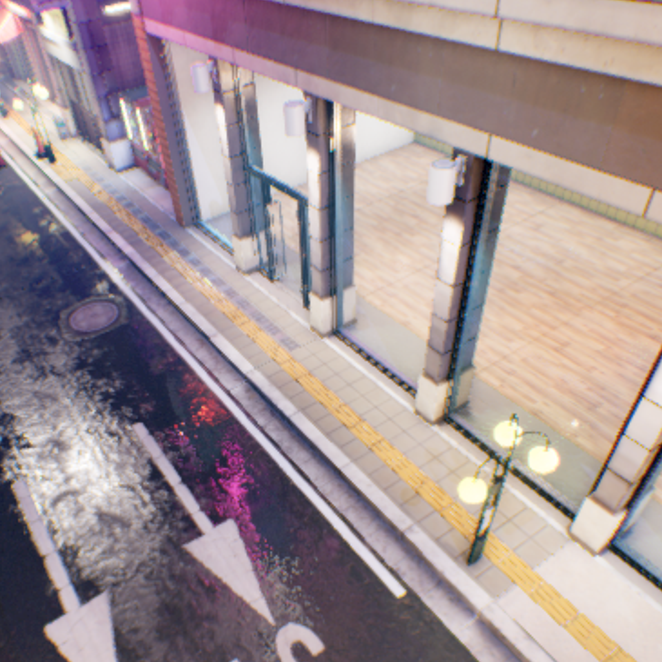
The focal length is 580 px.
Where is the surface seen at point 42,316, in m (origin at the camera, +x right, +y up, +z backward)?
(-6.39, 0.29, -12.35)

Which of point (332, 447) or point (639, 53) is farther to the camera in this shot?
point (332, 447)

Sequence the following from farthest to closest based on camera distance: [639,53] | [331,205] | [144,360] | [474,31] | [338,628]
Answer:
1. [144,360]
2. [331,205]
3. [338,628]
4. [474,31]
5. [639,53]

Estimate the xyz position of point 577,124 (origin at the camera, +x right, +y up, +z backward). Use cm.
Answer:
(215, 178, -576)

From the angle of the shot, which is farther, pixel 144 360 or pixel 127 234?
pixel 127 234

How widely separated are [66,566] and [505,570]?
5961 mm

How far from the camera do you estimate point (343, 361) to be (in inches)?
418

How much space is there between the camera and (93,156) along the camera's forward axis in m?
18.9

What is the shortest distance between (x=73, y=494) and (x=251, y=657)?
3928 mm

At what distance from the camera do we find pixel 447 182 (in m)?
6.81

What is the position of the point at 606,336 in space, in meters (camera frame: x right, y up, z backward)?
(4.85, -0.20, -11.07)

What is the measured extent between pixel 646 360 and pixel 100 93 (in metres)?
14.9

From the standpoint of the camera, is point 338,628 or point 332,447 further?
point 332,447

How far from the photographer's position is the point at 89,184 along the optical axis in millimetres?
17216

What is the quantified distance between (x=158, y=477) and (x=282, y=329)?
3950 mm

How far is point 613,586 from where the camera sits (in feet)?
23.6

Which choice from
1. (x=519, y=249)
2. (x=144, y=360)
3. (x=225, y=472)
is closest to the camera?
(x=225, y=472)

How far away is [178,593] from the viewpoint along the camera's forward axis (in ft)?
23.6

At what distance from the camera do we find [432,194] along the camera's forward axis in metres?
6.93

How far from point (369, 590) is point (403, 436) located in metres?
2.61

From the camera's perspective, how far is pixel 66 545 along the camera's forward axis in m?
7.78

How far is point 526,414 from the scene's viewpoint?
954cm

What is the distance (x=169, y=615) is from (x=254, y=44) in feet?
27.4
